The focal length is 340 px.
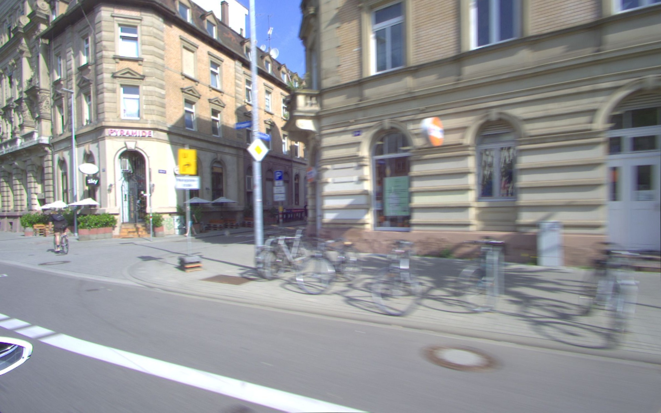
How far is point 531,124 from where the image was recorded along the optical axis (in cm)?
819

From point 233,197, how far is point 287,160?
9.16 metres

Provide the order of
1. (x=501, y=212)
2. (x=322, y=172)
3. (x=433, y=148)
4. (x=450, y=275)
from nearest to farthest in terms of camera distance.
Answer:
(x=450, y=275) < (x=501, y=212) < (x=433, y=148) < (x=322, y=172)

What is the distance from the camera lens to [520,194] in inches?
336

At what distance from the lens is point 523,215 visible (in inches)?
330

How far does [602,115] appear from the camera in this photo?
7.45 meters

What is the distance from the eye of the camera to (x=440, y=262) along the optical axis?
863 cm

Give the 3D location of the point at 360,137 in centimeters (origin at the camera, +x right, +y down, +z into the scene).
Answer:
(93, -229, 1074)

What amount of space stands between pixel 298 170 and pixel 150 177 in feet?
57.9

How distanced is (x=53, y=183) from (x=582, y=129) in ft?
100.0

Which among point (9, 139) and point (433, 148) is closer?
point (433, 148)

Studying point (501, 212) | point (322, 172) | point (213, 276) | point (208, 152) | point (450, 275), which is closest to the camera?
point (450, 275)

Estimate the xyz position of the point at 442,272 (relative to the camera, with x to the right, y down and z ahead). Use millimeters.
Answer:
(2499, 1279, 7545)

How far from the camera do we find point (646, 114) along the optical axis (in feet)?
29.8

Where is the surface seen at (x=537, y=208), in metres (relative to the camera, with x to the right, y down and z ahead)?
(4.99, -0.10, 8.17)

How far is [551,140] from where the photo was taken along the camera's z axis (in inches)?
313

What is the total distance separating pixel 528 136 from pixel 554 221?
2051 millimetres

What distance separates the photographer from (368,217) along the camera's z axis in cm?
1087

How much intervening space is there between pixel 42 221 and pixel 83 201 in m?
5.98

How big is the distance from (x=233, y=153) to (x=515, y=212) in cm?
2231

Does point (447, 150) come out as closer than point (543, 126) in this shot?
No

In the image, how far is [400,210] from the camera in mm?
10724

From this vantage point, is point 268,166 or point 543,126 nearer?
point 543,126
